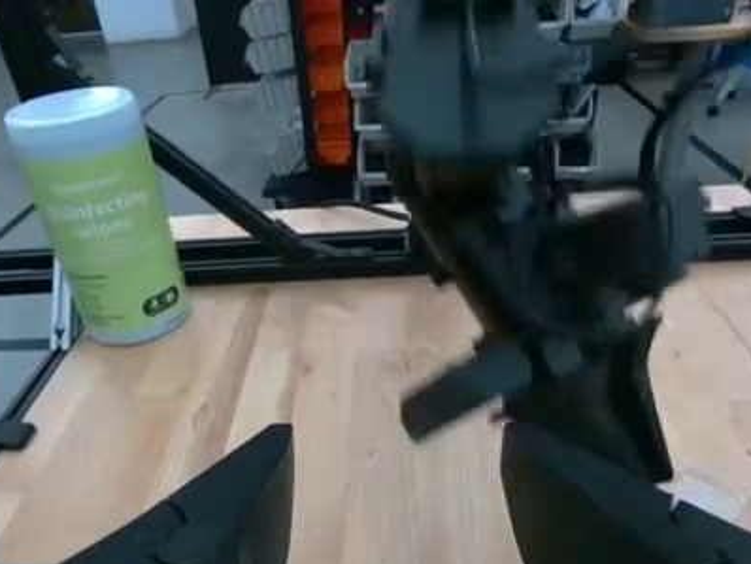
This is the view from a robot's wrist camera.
The along-axis distance from the fingertips to the pale-green wipes canister at <78, 134> works out to 39.3 cm.
Relative to the gripper, the pale-green wipes canister at <78, 134> is on the left.
